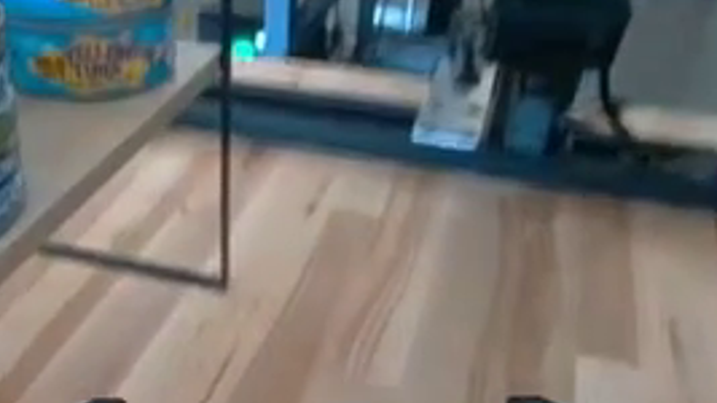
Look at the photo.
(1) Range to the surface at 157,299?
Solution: 0.499 m
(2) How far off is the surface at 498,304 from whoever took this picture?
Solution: 0.524 m
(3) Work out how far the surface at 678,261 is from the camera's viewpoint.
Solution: 0.586 m
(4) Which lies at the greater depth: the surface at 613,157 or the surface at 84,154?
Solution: the surface at 613,157
